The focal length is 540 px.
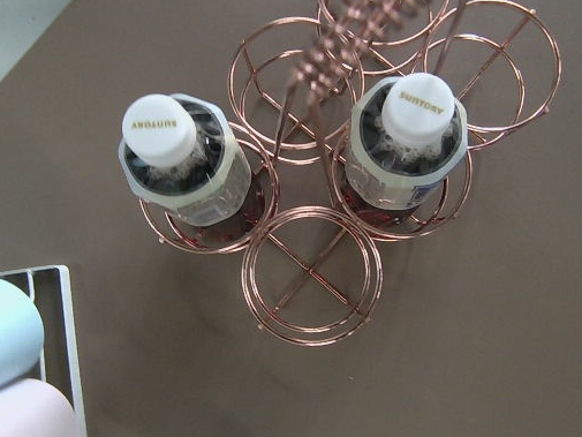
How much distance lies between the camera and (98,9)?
18.31 inches

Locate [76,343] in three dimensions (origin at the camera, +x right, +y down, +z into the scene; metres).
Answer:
(-0.177, 0.103, 0.445)

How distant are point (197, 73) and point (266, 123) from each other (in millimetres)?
74

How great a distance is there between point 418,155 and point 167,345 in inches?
11.34

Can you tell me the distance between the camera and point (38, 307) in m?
0.444

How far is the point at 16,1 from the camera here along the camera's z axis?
572 millimetres

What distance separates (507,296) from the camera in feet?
1.438

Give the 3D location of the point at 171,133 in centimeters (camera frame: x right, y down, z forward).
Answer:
(-5.2, -3.7, 23.2)

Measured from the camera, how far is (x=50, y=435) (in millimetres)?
334

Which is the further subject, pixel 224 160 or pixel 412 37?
pixel 412 37

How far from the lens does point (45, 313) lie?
0.444 meters

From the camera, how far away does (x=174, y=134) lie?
23.2 centimetres

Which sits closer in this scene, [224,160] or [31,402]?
[224,160]

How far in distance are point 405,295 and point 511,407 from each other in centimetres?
12.2

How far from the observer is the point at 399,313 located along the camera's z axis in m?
0.440

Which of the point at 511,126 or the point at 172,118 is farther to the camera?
the point at 511,126

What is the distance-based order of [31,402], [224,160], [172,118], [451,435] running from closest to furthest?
[172,118] → [224,160] → [31,402] → [451,435]

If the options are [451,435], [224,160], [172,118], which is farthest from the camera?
[451,435]

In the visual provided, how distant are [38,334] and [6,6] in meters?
0.399

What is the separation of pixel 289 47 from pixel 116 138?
167mm

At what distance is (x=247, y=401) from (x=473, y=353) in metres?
0.187

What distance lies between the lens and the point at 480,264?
0.441 meters

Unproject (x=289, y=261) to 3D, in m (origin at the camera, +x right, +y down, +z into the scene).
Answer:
(-0.001, 0.035, 0.446)
